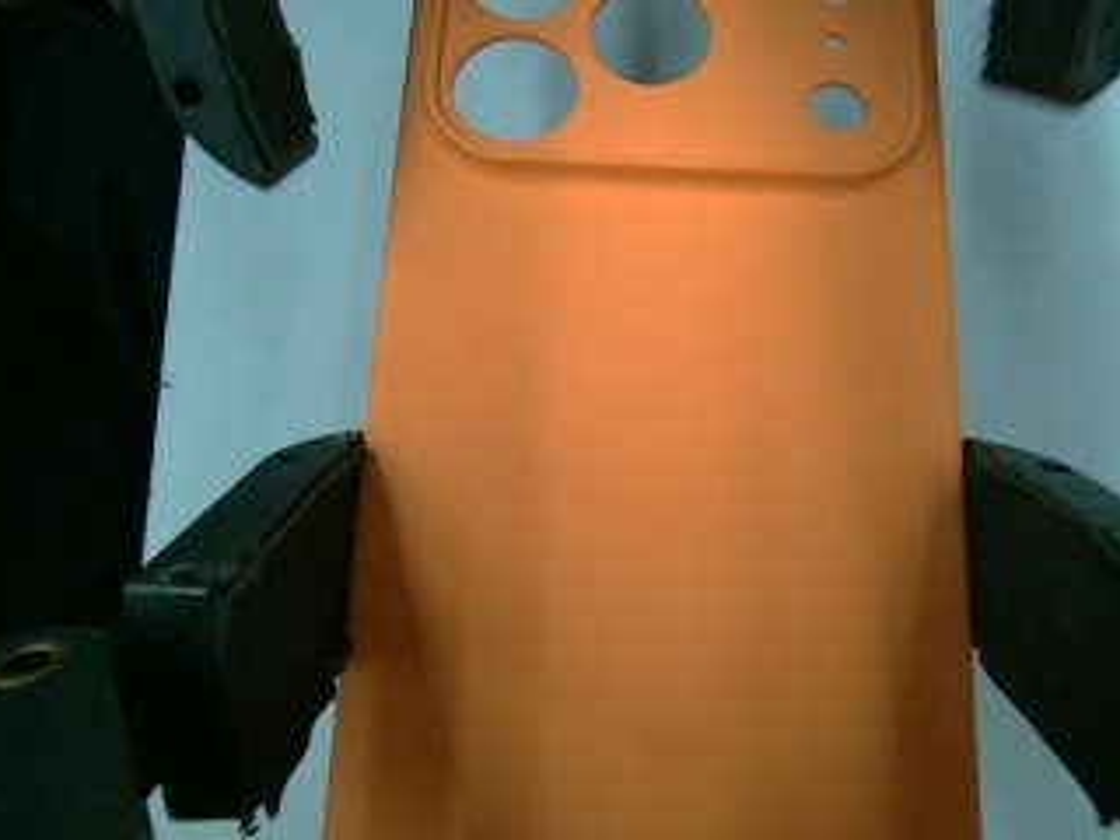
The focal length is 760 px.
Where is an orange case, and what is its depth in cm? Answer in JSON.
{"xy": [659, 659], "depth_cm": 7.9}
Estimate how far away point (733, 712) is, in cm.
7.7
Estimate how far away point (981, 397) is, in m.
0.170
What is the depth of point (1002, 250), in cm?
17.8
